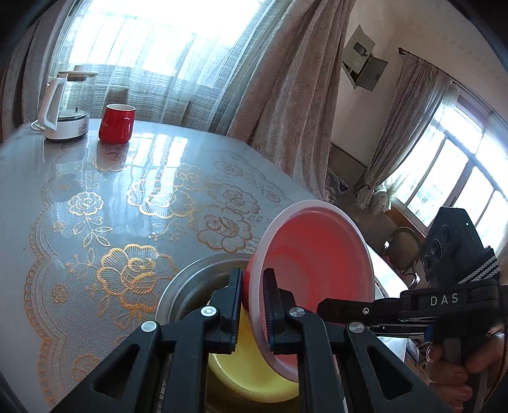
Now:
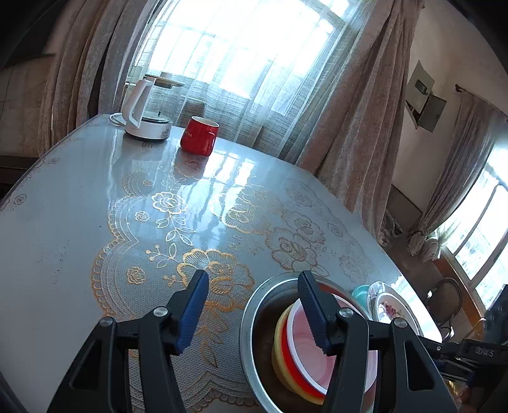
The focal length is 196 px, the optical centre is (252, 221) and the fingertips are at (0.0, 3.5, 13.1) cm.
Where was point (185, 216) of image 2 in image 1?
[101, 215]
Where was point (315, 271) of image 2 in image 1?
[250, 245]
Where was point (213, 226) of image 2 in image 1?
[131, 218]
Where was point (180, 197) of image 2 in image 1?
[96, 194]
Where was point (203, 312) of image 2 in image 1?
[129, 318]
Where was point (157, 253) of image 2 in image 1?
[76, 263]
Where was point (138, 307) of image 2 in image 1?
[68, 326]
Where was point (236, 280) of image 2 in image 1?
[159, 274]
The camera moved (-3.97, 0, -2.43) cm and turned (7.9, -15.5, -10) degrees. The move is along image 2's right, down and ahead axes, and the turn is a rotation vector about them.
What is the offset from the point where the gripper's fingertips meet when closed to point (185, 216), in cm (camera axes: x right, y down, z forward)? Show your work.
In image 1: (101, 215)
Lens distortion: too large to triangulate
Depth ≈ 27.3 cm
Right of the camera ≈ -9.8 cm
Down from the camera ≈ -0.7 cm
Offset = (right, down, depth) - fingertips = (-9.8, -0.7, 27.3) - (0.0, 3.5, 13.1) = (-9.8, -4.2, 14.2) cm
Between the fingers? no
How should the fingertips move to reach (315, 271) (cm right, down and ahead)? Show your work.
In image 1: (250, 245)
Lens distortion: too large to triangulate
Depth ≈ 31.3 cm
Right of the camera ≈ 10.7 cm
Down from the camera ≈ 8.4 cm
Offset = (right, down, depth) - fingertips = (10.7, 8.4, 31.3) - (0.0, 3.5, 13.1) = (10.7, 4.9, 18.2) cm
Between the fingers? no
